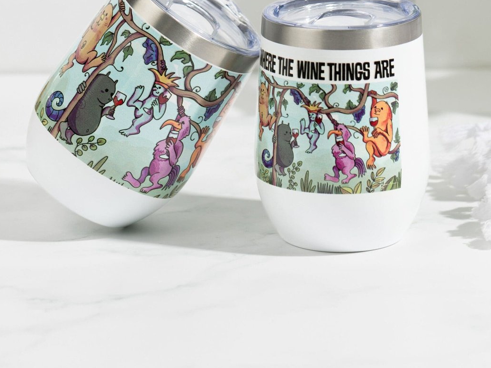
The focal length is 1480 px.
Query: How far does the stainless steel rim at <341, 36> lie from the point of view of this shot, in centimeters?
Result: About 65.2 cm.
Query: Distance, the stainless steel rim at <341, 36> to the point at <374, 200>, in centimeters?
Result: Around 7.7 cm, point to point.
Query: Estimate how far from the lens the clear plastic lid at <342, 18> is. Use centimeters.
Result: Around 71.1 cm.
Query: What distance separates the point at <157, 224> from the camera, in centimeters?
Result: Roughly 72.6 cm.
Query: At what distance from the camera does the point at <290, 81> appear, in centimeters?
Result: 66.2 cm from the camera.
